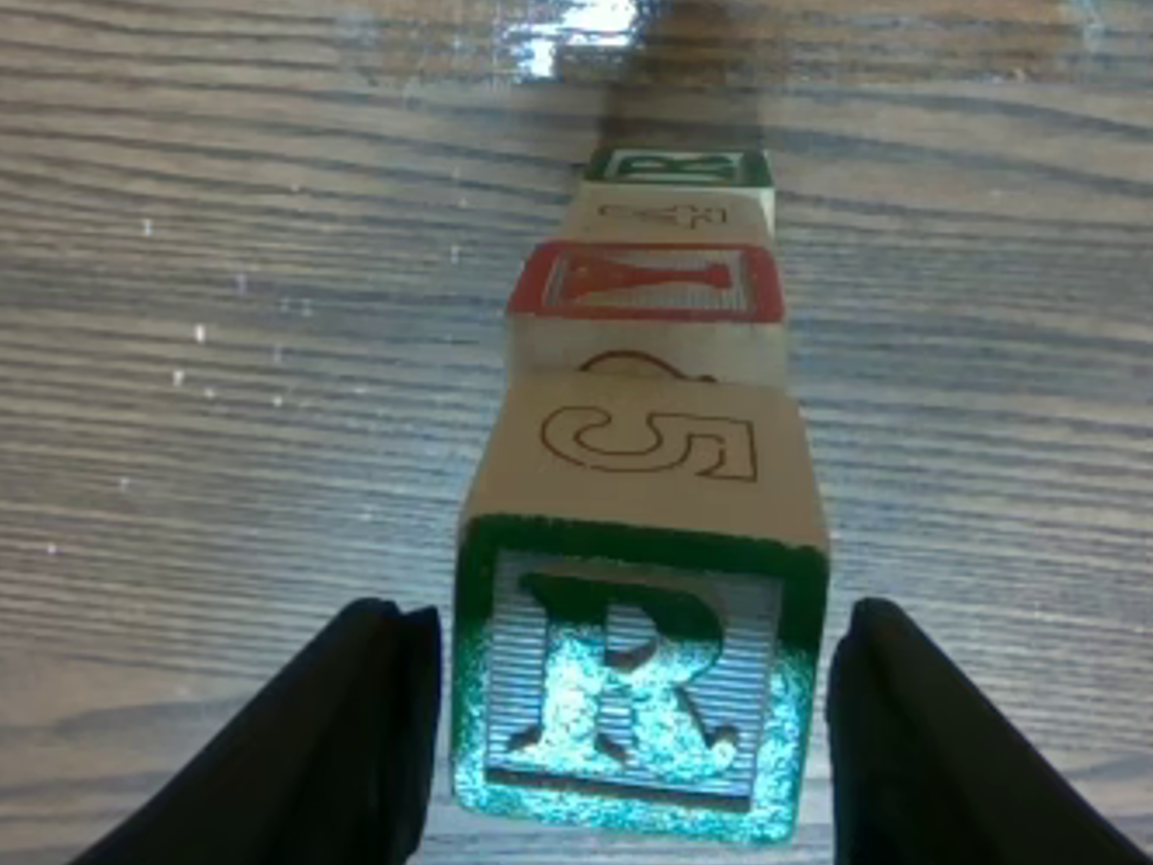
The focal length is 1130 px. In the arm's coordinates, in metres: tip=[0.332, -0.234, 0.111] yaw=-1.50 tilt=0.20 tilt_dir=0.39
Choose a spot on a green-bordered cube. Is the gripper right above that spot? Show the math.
Green-bordered cube: at (640, 592)
Spot straight below the gripper: (585, 667)
Gap right in the picture ~ 0.005 m
Gap up in the picture ~ 0.010 m
Picture right, in the arm's axes = (cos(yaw), sin(yaw)) = (cos(-1.50), sin(-1.50)) = (0.071, -0.997)
Picture up, in the arm's axes = (-sin(yaw), cos(yaw)) = (0.997, 0.071)
Move = gap right * picture right + gap up * picture up = 0.005 * (0.071, -0.997) + 0.010 * (0.997, 0.071) = (0.010, -0.004) m
New position = tip + move = (0.332, -0.234) + (0.010, -0.004) = (0.342, -0.238) m
Distance to move = sqrt(0.010**2 + (-0.004)**2) = 0.011 m
Lined up (within 0.02 m)? 0.011 < 0.02, so yes
